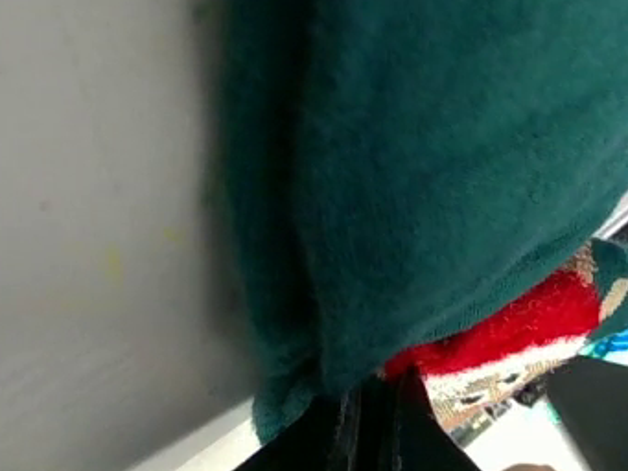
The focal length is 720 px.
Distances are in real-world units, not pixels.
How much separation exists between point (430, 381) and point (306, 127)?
8.3 centimetres

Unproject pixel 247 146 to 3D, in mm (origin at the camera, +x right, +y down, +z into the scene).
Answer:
(-6, -8, 69)

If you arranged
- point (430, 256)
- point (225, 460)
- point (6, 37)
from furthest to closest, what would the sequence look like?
point (225, 460) > point (430, 256) > point (6, 37)

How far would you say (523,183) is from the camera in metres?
0.10

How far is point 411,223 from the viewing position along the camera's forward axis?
0.09 metres

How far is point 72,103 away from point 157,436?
79 millimetres

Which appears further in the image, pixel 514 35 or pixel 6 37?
pixel 514 35

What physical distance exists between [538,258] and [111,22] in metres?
0.10

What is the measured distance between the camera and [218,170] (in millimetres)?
69

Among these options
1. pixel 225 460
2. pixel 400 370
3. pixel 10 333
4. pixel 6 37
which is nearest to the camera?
pixel 6 37

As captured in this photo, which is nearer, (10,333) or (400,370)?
(10,333)

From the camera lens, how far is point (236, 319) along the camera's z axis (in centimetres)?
10.3

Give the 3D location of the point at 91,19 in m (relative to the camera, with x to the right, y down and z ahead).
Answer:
(-0.013, -0.013, 0.046)

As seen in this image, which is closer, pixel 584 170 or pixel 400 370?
pixel 584 170

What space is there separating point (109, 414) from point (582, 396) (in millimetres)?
142

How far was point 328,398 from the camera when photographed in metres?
0.12

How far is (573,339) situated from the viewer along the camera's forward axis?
148 millimetres

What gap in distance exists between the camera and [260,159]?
7.1 cm

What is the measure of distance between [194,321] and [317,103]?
37 mm

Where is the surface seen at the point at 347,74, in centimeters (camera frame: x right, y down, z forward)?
(0.3, -1.4, 6.5)

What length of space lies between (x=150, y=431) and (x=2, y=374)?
0.151ft

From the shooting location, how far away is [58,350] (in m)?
0.07

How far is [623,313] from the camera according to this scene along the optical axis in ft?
0.50
